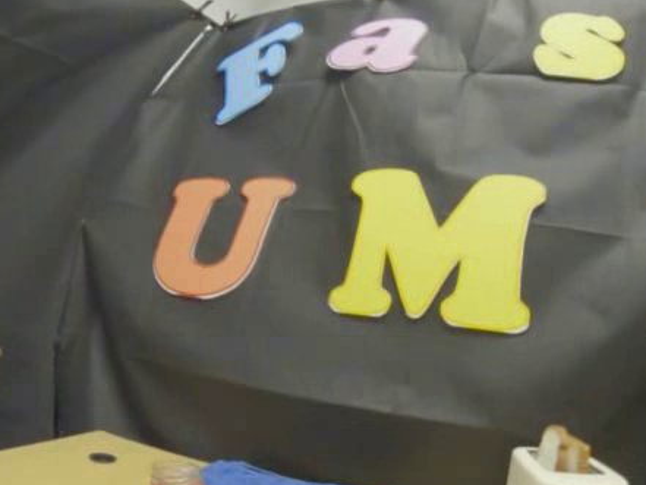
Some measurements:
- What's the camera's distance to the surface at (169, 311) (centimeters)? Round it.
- 104 centimeters
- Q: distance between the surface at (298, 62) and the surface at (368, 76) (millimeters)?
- 278 millimeters
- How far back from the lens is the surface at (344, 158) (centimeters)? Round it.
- 99 centimeters
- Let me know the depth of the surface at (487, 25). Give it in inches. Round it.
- 40 inches
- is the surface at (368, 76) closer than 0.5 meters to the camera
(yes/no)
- no
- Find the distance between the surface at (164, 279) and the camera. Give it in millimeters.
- 1080 millimeters
